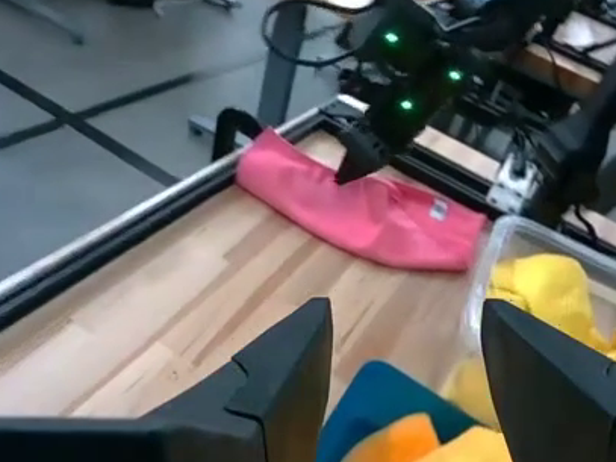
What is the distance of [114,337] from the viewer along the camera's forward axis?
446 millimetres

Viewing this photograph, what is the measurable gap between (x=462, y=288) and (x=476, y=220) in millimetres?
148

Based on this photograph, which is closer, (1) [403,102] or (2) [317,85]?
(1) [403,102]

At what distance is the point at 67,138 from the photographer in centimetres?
206.8

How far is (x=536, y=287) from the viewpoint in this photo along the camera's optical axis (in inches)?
15.13

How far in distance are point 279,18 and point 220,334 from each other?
4.837 ft

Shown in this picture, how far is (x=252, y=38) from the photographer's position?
330.3cm

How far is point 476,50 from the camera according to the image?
1.558 feet

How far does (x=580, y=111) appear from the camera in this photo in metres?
0.58

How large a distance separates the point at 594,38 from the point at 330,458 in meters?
1.97

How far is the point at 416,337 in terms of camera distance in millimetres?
513

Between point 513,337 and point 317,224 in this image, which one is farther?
point 317,224

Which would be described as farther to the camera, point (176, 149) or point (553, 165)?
point (176, 149)

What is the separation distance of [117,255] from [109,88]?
216.1 centimetres

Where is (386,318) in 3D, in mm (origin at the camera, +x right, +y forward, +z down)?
(86, 523, 95)

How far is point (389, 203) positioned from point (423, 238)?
61 mm

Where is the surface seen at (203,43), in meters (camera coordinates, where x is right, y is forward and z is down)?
(-0.617, 3.058, -1.129)

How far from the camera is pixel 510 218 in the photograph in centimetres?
44.5

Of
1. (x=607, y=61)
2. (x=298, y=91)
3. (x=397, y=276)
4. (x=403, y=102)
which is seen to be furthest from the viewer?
(x=298, y=91)

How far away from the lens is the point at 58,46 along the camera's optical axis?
261.9 cm

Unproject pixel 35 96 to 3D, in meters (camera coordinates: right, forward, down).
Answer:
(-1.152, 2.244, -0.574)

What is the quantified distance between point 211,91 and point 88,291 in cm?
230.8

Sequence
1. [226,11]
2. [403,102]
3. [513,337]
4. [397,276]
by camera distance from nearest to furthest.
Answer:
[513,337] → [403,102] → [397,276] → [226,11]
